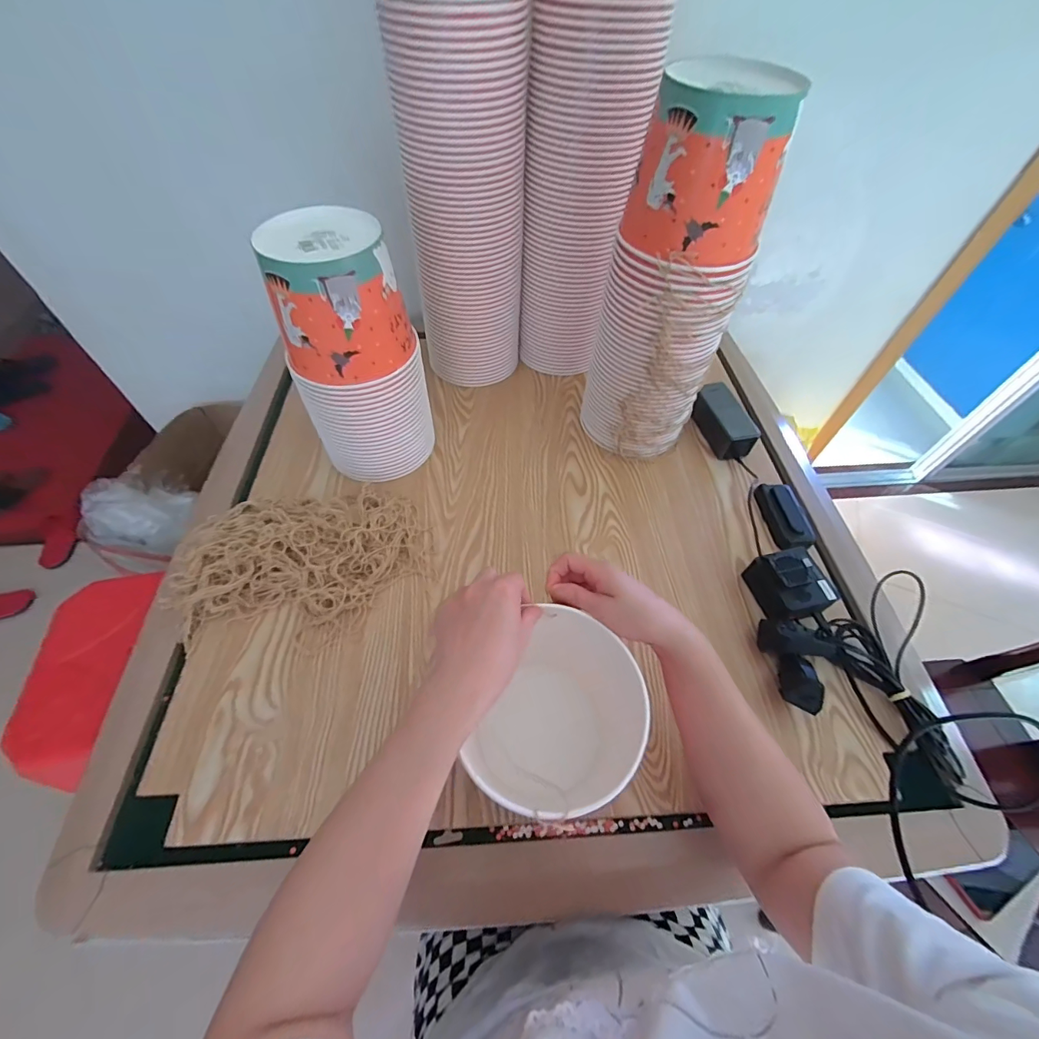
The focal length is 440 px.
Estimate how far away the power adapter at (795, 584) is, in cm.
54.7
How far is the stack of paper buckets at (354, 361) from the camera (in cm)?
57.0
